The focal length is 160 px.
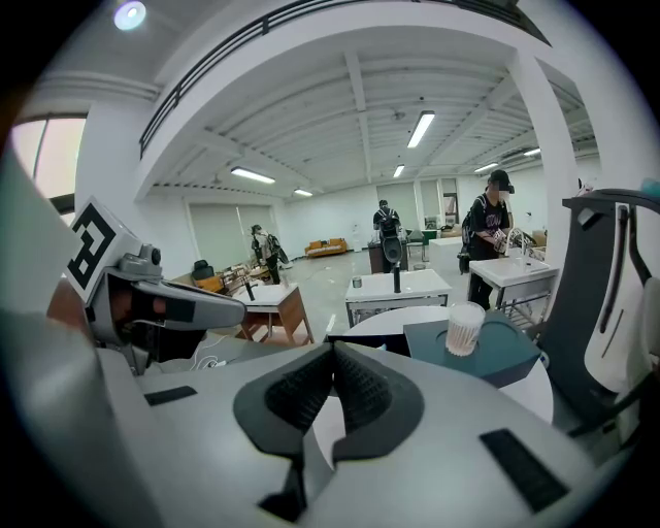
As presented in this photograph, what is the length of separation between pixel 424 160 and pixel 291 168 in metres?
4.42

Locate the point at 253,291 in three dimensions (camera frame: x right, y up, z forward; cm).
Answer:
(-87.4, -26.8, 159.0)

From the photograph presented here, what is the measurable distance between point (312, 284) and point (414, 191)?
5.18 meters

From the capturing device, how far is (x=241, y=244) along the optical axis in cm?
491.7

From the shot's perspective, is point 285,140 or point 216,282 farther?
point 216,282

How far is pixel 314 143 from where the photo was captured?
2.84 meters

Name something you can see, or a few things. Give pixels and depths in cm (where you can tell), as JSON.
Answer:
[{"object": "box", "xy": [496, 355]}, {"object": "hall", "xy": [340, 276], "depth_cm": 418.0}, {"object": "cup", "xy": [464, 328], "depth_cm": 19.8}]

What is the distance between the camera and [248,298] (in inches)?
56.63

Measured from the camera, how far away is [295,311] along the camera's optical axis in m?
1.55

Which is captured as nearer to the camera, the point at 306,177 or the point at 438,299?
the point at 438,299

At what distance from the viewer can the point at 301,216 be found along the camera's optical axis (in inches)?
249.55

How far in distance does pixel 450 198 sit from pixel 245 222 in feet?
25.65

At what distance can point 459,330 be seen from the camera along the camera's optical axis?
0.21m

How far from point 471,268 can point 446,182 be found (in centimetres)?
589.0

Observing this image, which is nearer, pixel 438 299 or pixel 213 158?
pixel 438 299

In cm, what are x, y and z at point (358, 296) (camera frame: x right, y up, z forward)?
(17.1, -20.7, 107.3)

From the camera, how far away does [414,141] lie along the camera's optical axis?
7.938 ft

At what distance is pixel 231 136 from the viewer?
6.125 feet
